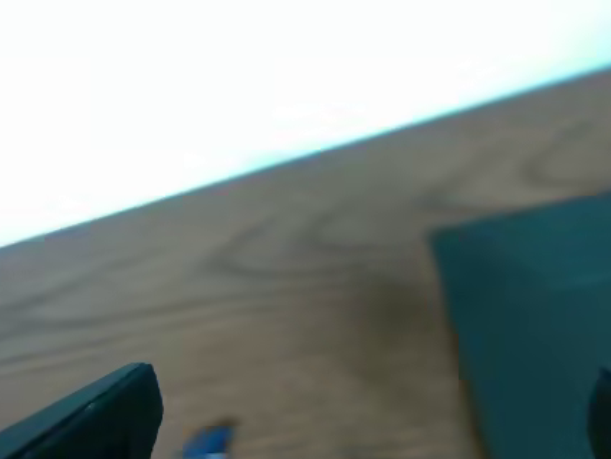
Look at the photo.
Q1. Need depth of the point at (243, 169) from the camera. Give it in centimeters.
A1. around 51.4 centimeters

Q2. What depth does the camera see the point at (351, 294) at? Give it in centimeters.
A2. around 37.4 centimeters

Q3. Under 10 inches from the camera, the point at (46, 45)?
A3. no

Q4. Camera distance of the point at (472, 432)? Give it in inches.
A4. around 11.4 inches

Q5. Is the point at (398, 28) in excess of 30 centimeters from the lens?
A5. yes

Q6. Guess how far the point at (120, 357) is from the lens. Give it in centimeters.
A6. around 40.6 centimeters

